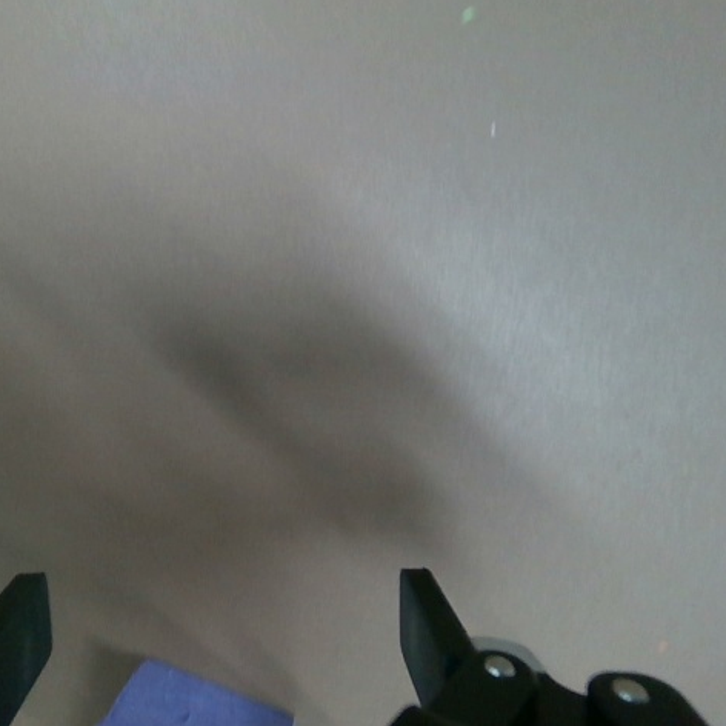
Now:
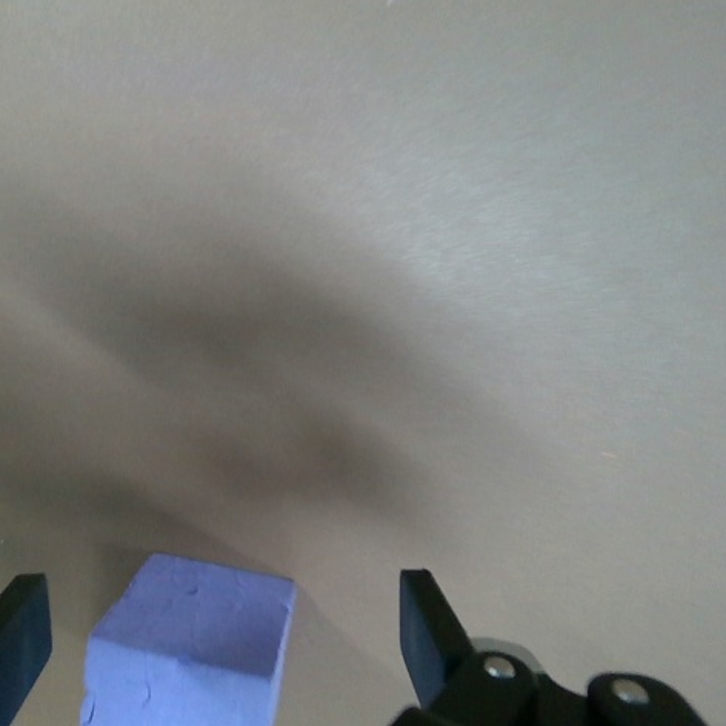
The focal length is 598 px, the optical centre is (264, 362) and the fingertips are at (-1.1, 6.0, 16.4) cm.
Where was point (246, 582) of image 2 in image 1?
[243, 711]
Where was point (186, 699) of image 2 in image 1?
out of view
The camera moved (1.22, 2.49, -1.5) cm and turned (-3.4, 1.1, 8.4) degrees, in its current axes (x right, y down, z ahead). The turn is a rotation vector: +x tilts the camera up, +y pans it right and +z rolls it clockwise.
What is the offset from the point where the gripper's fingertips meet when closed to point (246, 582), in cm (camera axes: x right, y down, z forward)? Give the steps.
Same point in image 1: (243, 711)
Lens distortion: small
Corrected for the turn = (243, 711) rotated by (3.4, -1.1, -8.4) degrees = (279, 665)
Parallax in y = 665 - 582 = 83 px
Pixels from centre = 665 - 362 = 303 px
Depth = (focal length × move down - pixels from centre × move ahead) / parallax = (598 × 2.49 - 303 × (-1.5)) / 83 = (1489.02 - (-454.5)) / 83 = 1943.52 / 83 = 23.4 cm
Right of the camera = (x - centre x) × depth / focal length = (246 - 264) × 23.4 / 598 = -0.7 cm
Down from the camera = (y - centre y) × depth / focal length = (582 - 362) × 23.4 / 598 = 8.6 cm
From the fingertips = (right, down, depth) - fingertips = (-0.7, 8.6, 23.4) - (-1.1, 6.0, 16.4) = (0.4, 2.6, 7.0) cm
Would the fingertips close on that exact spot? no
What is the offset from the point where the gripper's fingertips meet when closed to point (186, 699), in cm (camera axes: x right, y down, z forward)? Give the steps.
Same point in image 1: out of view, so can't triangulate
Estimated depth ≈ 18.1 cm
Right of the camera = (x - centre x) × depth / focal length = (186 - 264) × 18.1 / 598 = -2.4 cm
Down from the camera = (y - centre y) × depth / focal length = (699 - 362) × 18.1 / 598 = 10.2 cm
From the fingertips = (right, down, depth) - fingertips = (-2.4, 10.2, 18.1) - (-1.1, 6.0, 16.4) = (-1.3, 4.2, 1.7) cm
Would the fingertips close on that exact spot? no
